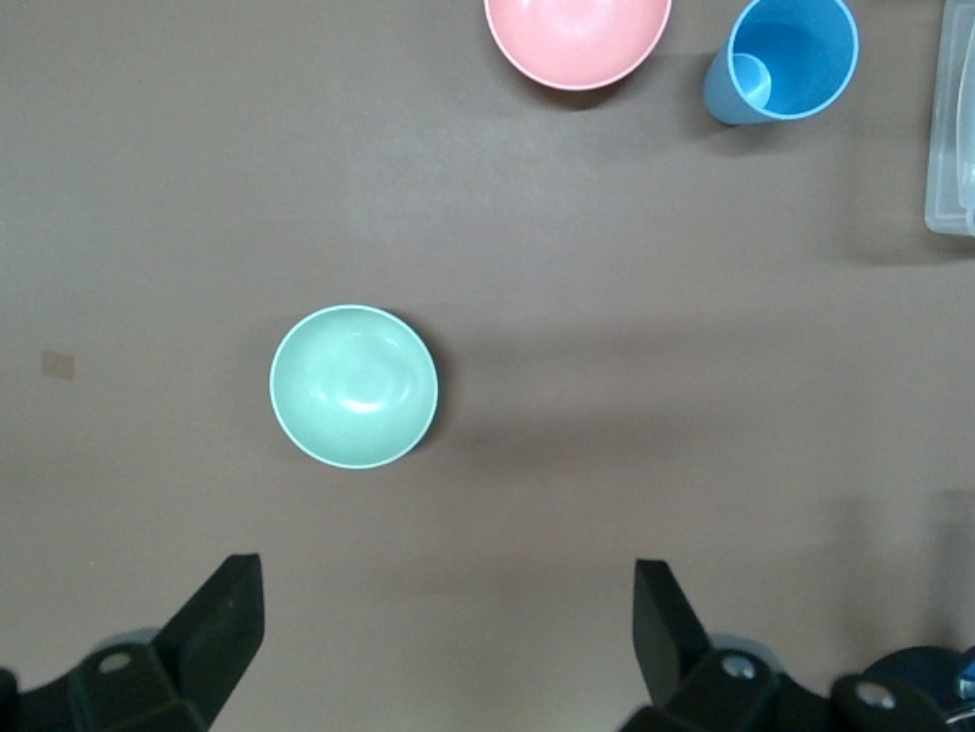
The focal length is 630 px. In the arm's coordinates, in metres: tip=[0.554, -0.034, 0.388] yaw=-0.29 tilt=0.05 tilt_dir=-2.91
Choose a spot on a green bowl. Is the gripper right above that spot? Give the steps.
Green bowl: pixel (351, 371)
Where the gripper would land: (497, 348)
Error right in the image ≈ -0.127 m
Error up in the image ≈ -0.018 m
Image right, in the arm's axes = (cos(yaw), sin(yaw)) = (cos(-0.29), sin(-0.29)) = (0.958, -0.286)
Image up, in the arm's axes = (-sin(yaw), cos(yaw)) = (0.286, 0.958)
Move = error right × image right + error up × image up = -0.127 × (0.958, -0.286) + (-0.018) × (0.286, 0.958) = (-0.127, 0.019) m
Target = tip + move = (0.554, -0.034) + (-0.127, 0.019) = (0.427, -0.015) m
Length of the move = √((-0.127)² + 0.019²) = 0.128 m
Lined up (within 0.02 m)? 0.128 ≥ 0.02, so no
